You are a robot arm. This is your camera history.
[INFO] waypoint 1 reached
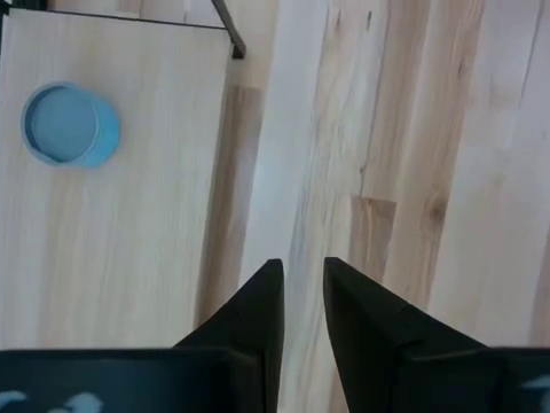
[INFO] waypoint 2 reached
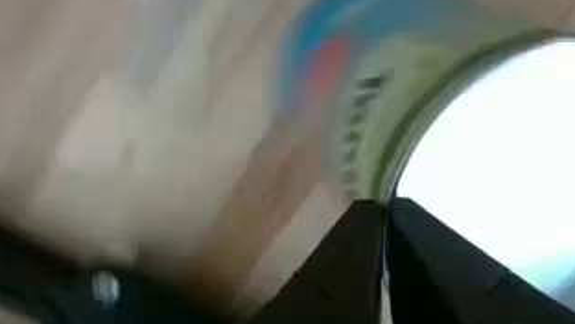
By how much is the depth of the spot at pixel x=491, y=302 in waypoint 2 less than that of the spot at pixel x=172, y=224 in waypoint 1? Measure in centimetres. 24.5 centimeters
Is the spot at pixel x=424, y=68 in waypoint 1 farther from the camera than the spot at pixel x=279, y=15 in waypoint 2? yes
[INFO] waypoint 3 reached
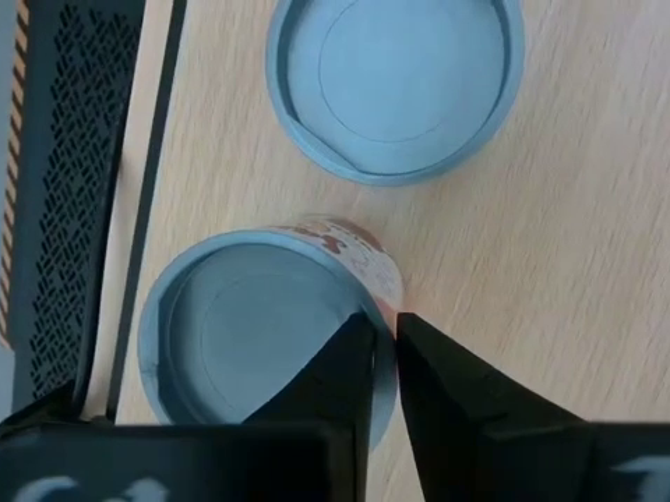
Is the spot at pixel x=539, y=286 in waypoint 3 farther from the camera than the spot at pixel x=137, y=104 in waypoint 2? no
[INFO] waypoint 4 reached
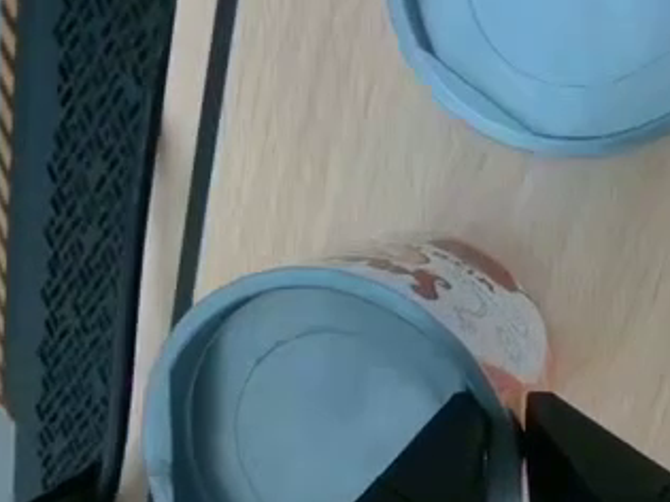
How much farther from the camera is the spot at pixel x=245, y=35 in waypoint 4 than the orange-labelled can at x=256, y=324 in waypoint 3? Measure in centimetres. 5.3 centimeters
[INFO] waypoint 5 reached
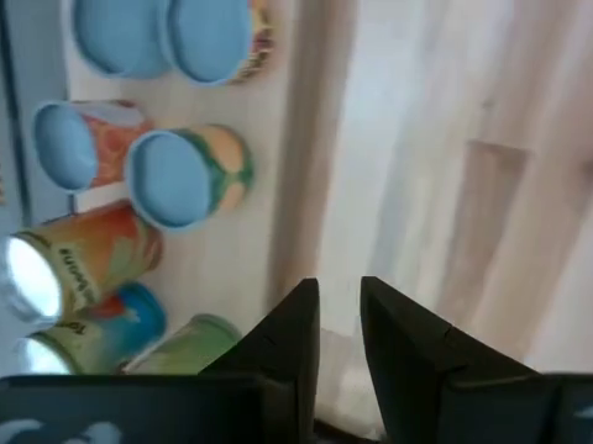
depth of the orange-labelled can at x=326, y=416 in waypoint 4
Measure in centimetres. roughly 11.7 centimeters
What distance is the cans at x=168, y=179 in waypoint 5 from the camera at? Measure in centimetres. roughly 25.8 centimeters
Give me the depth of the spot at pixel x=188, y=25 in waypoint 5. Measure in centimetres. roughly 24.8 centimeters
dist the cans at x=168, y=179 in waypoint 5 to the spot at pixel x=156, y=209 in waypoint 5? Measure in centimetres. roughly 2.6 centimeters
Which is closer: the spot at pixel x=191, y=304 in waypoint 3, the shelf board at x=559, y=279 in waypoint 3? the spot at pixel x=191, y=304 in waypoint 3
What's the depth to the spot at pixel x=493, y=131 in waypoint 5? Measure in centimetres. roughly 26.3 centimeters
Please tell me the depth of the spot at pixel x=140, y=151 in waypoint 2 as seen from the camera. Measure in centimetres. roughly 22.4 centimeters
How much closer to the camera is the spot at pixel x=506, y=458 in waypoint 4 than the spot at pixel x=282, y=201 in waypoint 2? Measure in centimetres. 13.4 centimeters
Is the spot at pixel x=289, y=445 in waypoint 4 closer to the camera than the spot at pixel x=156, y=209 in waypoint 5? yes
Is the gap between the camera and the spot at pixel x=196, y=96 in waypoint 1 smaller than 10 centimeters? no
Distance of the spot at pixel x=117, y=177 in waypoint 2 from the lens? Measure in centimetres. roughly 22.9 centimeters
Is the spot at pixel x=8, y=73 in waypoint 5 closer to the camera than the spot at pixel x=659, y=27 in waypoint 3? no
